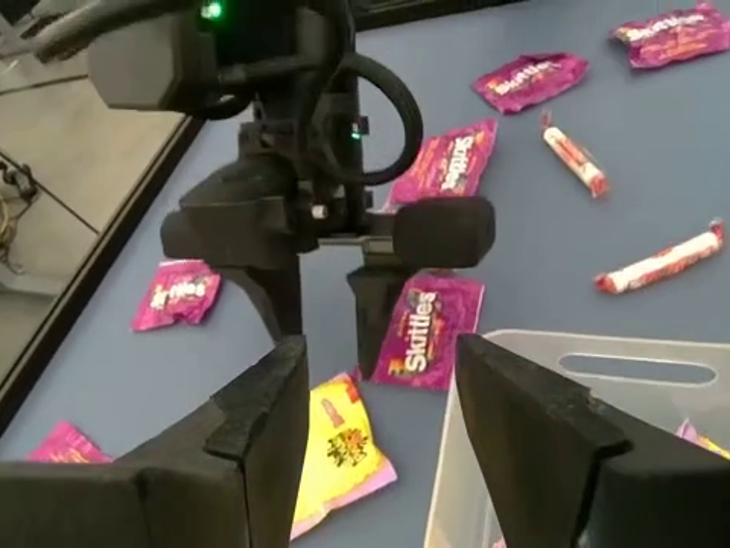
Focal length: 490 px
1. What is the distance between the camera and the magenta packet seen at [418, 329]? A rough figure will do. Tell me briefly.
The magenta packet seen at [418, 329] is at a depth of 322 mm.
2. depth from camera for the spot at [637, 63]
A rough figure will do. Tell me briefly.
From the lens, the spot at [637, 63] is about 408 mm away.
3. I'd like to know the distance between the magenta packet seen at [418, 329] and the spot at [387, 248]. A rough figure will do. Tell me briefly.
The magenta packet seen at [418, 329] and the spot at [387, 248] are 88 mm apart.
